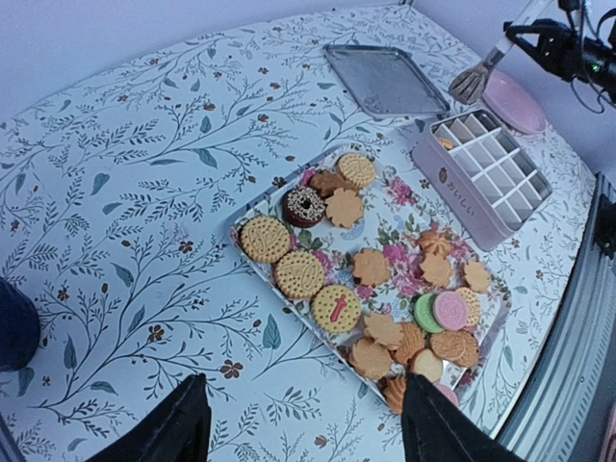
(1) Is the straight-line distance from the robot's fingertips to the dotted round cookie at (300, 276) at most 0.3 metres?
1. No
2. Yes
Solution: 2
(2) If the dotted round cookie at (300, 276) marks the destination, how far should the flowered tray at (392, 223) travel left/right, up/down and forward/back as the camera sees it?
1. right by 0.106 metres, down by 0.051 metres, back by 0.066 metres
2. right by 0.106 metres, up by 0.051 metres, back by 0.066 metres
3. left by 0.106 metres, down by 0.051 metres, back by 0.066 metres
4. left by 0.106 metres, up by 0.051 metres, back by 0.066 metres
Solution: 3
